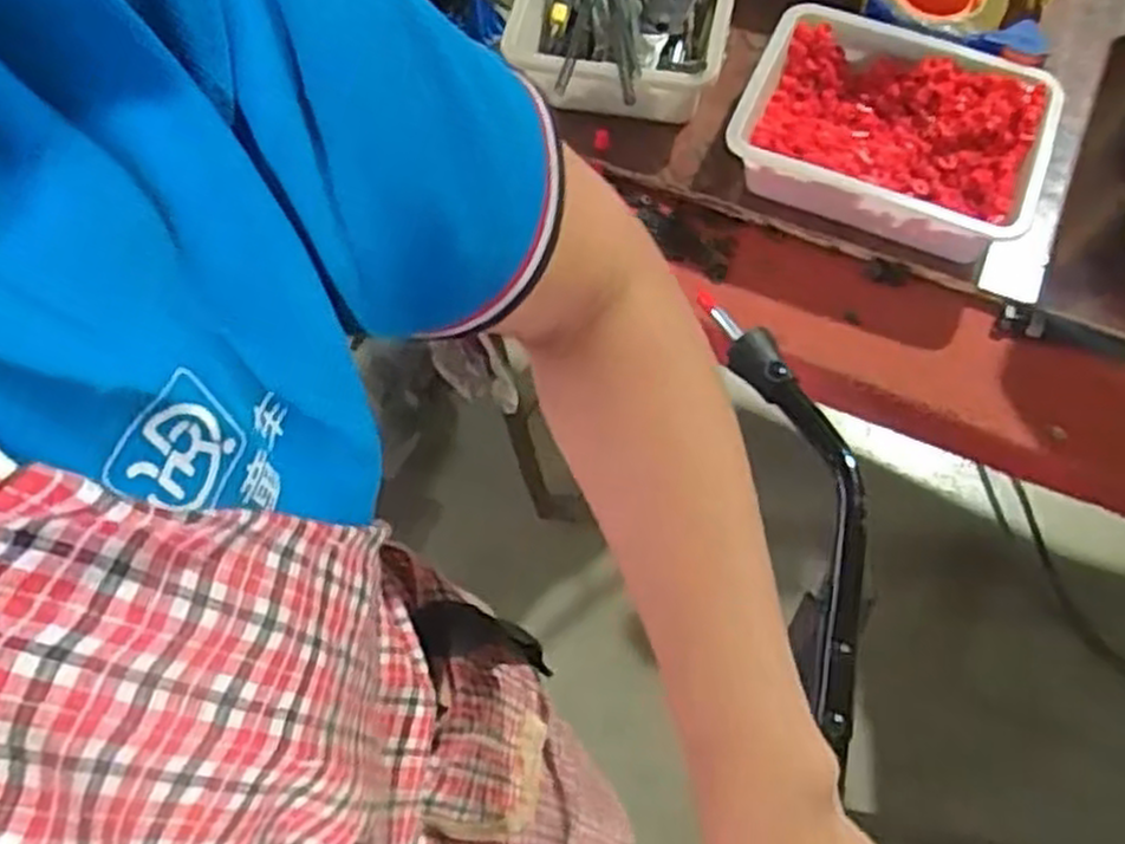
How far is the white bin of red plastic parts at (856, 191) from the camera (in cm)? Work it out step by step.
Edges: (743, 89), (1044, 181)
Physical size ≈ 26.0 cm
Size in the image = √((1044 - 743)² + (181 - 89)²) = 315 px
Focal length ≈ 920 px
Depth = focal length · physical size / size in the image = 920 · 26.0 / 315 = 75.9 cm
